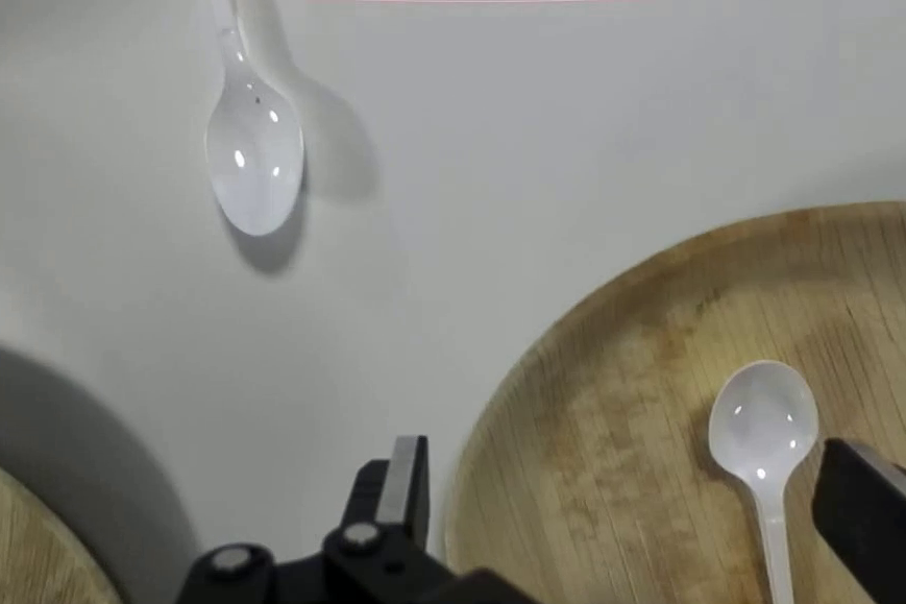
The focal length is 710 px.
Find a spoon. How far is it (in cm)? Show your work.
Pixel: (254, 134)
Edges: (211, 117), (297, 117)
Size in the image = 297 - 211 = 86 px
True size: about 3.2 cm
Distance from the camera = focal length * true size / size in the image = 710 * 3.2 / 86 = 26.4 cm
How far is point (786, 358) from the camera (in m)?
0.261
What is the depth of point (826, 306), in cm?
25.3
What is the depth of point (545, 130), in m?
0.249
